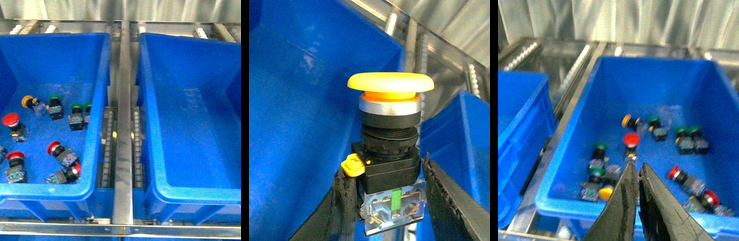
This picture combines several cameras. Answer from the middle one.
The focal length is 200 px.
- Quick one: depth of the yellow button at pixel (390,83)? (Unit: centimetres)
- Approx. 7.7 centimetres
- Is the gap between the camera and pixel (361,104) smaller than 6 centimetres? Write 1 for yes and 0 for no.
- 0
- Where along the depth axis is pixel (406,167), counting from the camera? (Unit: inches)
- Approx. 3.5 inches
